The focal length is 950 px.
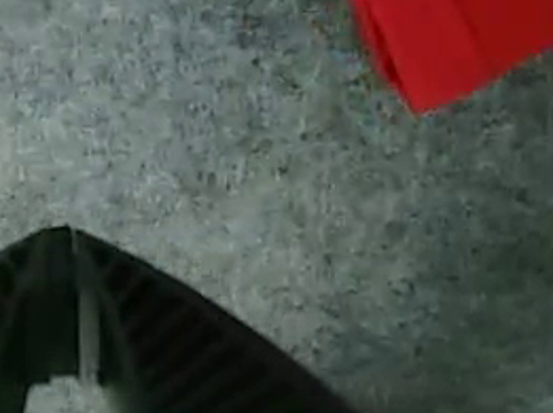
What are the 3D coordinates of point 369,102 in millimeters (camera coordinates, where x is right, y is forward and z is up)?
(20, 214, 23)

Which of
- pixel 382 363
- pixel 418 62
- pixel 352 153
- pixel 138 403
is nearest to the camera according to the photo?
pixel 138 403

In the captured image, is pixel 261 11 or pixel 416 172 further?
pixel 416 172

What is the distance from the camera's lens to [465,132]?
0.221 meters

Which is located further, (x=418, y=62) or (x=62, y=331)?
(x=418, y=62)

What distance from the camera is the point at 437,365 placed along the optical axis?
250mm

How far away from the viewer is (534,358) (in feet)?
0.833

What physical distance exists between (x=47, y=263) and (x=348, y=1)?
0.338 ft

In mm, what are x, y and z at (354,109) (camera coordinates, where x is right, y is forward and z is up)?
(17, 214, 21)

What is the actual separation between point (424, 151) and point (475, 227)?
24mm

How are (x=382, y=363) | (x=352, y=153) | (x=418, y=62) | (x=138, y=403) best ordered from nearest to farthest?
1. (x=138, y=403)
2. (x=418, y=62)
3. (x=352, y=153)
4. (x=382, y=363)

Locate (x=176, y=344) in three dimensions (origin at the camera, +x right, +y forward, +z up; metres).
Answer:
(-0.011, 0.109, -0.015)

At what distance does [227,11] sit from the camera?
198 mm

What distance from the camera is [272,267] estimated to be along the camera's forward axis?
0.755 ft

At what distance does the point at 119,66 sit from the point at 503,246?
100mm

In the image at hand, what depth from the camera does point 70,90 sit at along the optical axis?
0.201 metres

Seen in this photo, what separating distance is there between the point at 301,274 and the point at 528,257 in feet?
0.174

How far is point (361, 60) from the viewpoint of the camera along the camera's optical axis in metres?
0.209

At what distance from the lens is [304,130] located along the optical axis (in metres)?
0.214

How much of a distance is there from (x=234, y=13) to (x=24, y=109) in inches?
1.96

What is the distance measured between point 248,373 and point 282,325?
0.441 ft

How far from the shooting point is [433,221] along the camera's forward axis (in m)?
0.231

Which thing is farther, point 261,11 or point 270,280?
point 270,280
